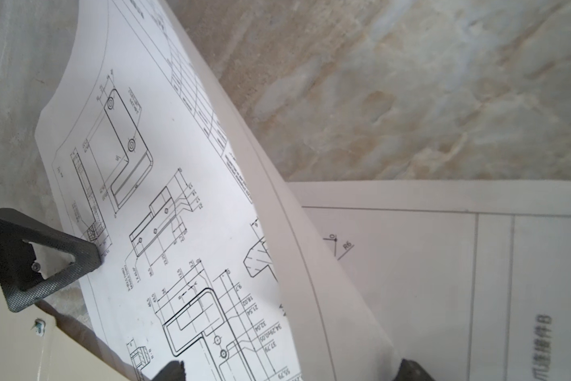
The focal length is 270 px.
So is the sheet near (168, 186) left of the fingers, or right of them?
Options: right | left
left
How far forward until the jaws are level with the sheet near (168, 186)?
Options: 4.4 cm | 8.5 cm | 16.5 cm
8.5 cm
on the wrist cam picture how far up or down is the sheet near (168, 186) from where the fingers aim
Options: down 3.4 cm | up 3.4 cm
up 3.4 cm
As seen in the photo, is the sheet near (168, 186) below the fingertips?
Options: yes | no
no
